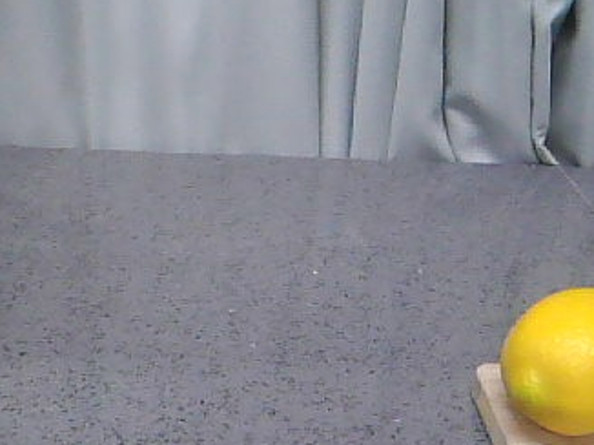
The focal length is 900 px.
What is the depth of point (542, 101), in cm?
73.8
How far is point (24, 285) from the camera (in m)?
0.557
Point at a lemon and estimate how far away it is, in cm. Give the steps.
Location: (583, 351)
Opposite edges: (583, 289), (583, 434)
Apparent size = 434 - 289 = 145 px
True size: about 6.7 cm
Distance = focal length * true size / apparent size = 900 * 6.7 / 145 = 41.6 cm
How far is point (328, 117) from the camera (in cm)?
76.2
